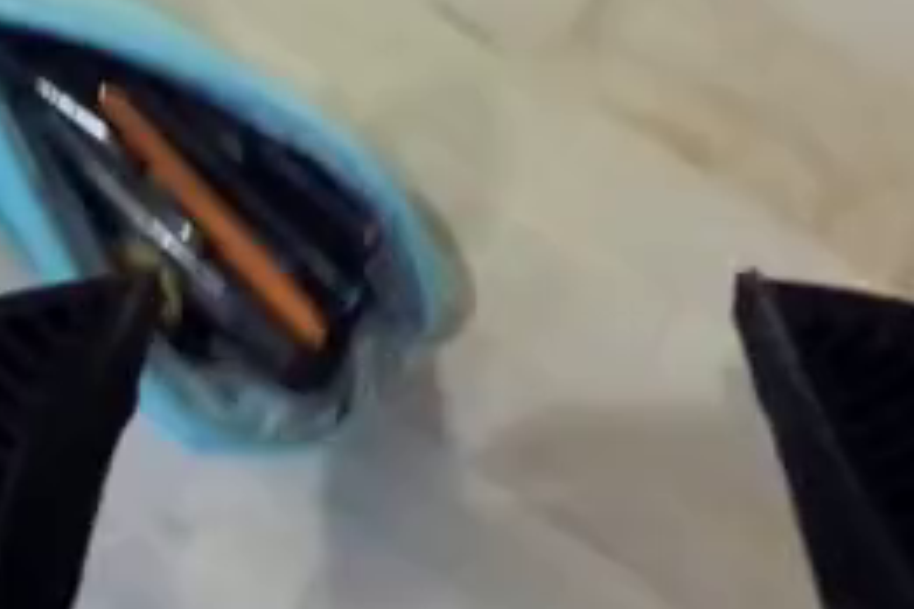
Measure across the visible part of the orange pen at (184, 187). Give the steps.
Actual span ≈ 11.4 cm
Edges: (100, 93), (323, 344)
Apparent span = √((323 - 100)² + (344 - 93)²) = 336 px
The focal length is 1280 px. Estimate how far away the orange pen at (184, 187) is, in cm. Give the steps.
Depth = focal length · actual span / apparent span = 1280 · 11.4 / 336 = 43.4 cm
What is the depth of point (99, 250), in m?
0.42
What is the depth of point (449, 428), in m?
0.45
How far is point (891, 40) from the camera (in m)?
0.47
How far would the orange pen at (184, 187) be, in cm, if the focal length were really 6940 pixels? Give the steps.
Depth = focal length · actual span / apparent span = 6940 · 11.4 / 336 = 235.5 cm
